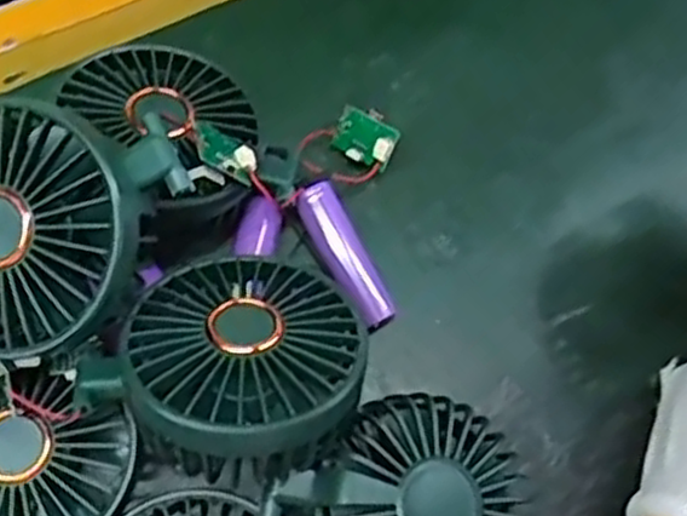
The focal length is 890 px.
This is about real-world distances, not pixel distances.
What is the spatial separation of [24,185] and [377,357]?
0.554 ft

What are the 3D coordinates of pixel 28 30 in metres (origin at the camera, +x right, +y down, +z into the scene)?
(-0.153, -0.110, 0.430)

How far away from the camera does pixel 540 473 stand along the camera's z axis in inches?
15.00

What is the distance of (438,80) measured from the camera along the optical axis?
43.1cm

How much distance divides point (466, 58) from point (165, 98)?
0.156 meters

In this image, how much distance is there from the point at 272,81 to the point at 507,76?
0.387 ft

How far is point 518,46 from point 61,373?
0.274m

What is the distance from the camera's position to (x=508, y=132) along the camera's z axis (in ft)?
1.443

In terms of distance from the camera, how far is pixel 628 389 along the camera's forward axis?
394mm

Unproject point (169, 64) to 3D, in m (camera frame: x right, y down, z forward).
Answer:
(-0.075, -0.083, 0.383)

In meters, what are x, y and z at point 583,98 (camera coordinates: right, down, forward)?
(0.121, -0.080, 0.453)

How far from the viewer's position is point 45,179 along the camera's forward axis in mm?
301

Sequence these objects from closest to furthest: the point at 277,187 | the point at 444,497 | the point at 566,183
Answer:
the point at 444,497, the point at 277,187, the point at 566,183

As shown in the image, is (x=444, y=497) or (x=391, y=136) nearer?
(x=444, y=497)

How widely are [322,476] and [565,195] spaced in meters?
0.181

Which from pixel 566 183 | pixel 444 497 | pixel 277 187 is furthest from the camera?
pixel 566 183

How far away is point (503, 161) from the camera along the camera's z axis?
1.412 ft

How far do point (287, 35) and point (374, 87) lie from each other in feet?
0.169

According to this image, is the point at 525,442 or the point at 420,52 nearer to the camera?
the point at 525,442

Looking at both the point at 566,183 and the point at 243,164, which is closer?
the point at 243,164

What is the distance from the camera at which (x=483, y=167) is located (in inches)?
16.84

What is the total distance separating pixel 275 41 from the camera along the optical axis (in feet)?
1.436

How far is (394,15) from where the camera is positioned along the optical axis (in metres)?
0.435
